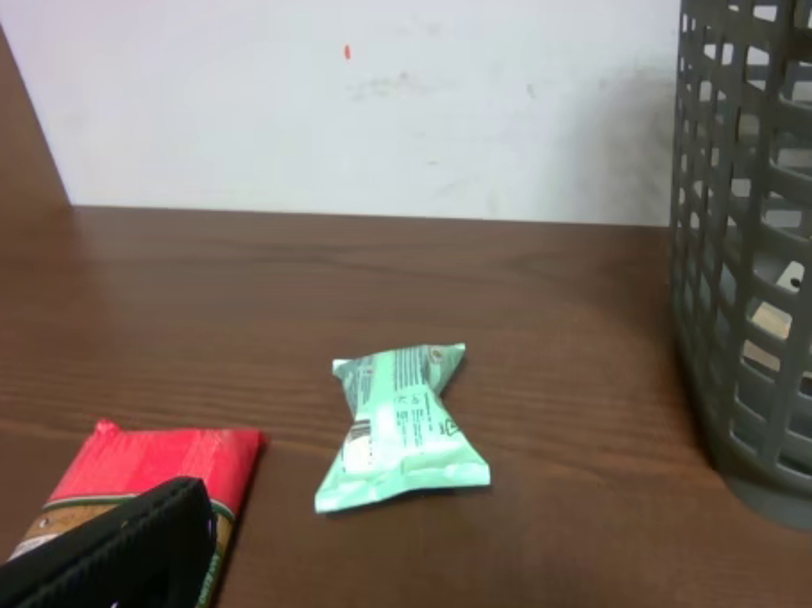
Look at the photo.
The red packet near (127, 460) is positioned to the gripper's left.
The mint-green packet near (405, 451) lies ahead of the gripper tips, along the gripper axis, by 16.4 centimeters.
The side of the gripper that the mint-green packet near (405, 451) is on is the left.
The remaining forward travel before the fingers are even with the red packet near (127, 460) is 16.2 centimeters.
